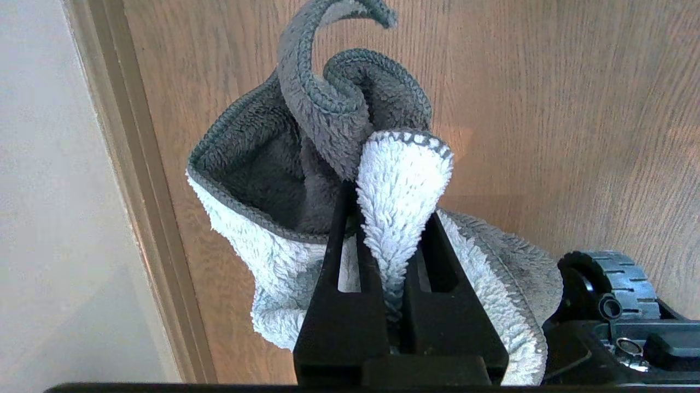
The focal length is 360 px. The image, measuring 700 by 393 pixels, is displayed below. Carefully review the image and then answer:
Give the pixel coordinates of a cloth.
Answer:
[404,180]

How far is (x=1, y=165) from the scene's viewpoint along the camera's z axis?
0.33 metres

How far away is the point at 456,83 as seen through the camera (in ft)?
1.46

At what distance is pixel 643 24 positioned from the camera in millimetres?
410

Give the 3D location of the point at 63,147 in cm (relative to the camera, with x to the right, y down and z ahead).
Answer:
(-31.6, -6.0, 38.6)

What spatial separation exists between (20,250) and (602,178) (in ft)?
2.32

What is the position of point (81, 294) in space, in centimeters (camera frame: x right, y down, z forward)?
(-33.4, 11.5, 43.6)

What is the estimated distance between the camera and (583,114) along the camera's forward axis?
1.495ft

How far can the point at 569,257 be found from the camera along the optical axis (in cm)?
51.0

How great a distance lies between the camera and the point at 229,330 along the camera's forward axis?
2.131 ft

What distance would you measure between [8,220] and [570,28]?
638mm

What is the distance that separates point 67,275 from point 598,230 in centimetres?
71.6

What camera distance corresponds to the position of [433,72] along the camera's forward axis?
439 millimetres

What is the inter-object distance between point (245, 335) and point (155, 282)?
0.634ft

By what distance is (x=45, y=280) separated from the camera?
39.0cm

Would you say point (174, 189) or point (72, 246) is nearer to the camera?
point (72, 246)

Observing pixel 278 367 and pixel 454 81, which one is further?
pixel 278 367

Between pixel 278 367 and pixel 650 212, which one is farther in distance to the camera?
pixel 278 367
